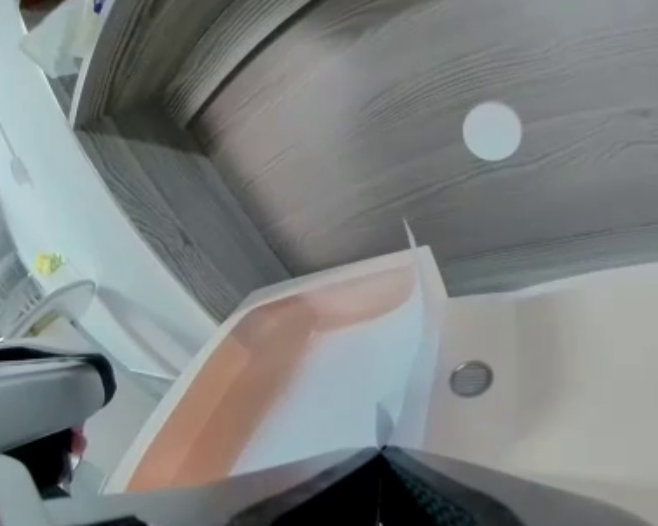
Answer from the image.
- From this vantage point, how far off is the white round cap at pixel (493, 133)?
- It's roughly 7.5 inches from the lens.
- If I'm looking through this camera, how far away is the surface at (625, 232)?
- The depth is 5.9 inches.
- Estimate the true distance between the surface at (517, 119) and the surface at (533, 91).
- About 1.0 inches, straight-line.
- Camera distance of the round snap button at pixel (472, 380)?
- It's 5.4 inches away.
- What's the distance from my viewpoint to the surface at (296, 166)?
- The surface at (296, 166) sits about 11.8 inches away.
- Tell me how far into the scene the surface at (265, 136) sits, measured from the camera.
- Around 11.5 inches.
